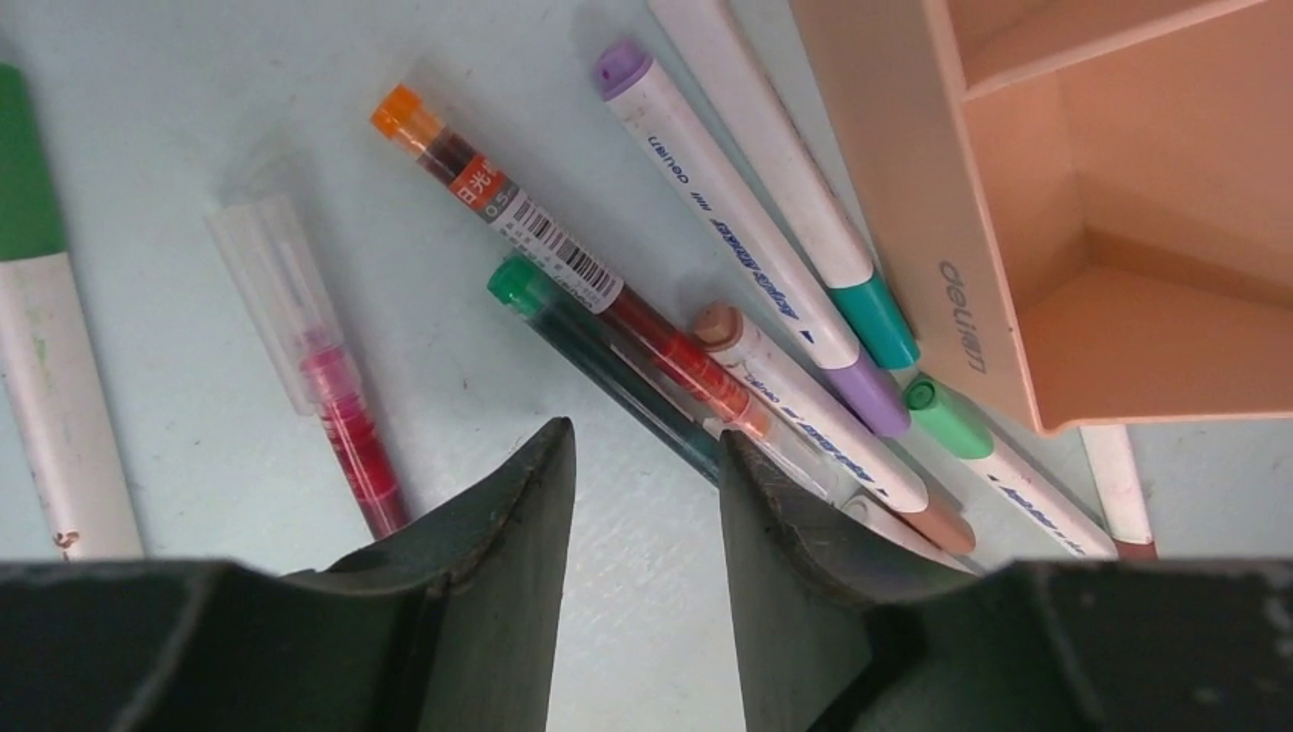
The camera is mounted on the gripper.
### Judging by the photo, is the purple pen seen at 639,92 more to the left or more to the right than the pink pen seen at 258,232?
right

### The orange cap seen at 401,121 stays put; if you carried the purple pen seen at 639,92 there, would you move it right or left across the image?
left

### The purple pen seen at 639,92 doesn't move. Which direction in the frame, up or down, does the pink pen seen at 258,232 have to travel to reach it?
up

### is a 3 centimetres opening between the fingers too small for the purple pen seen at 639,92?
no

